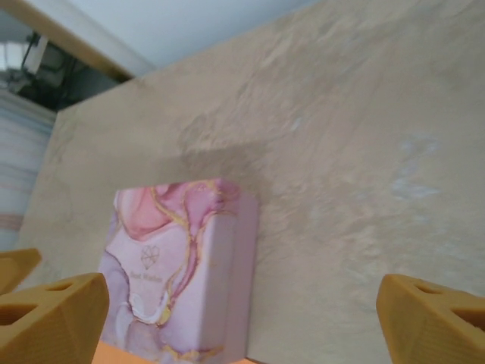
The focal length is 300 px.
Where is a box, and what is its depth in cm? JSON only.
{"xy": [178, 265], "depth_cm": 24.7}
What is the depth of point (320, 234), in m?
0.259
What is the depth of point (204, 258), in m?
0.234
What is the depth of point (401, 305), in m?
0.082
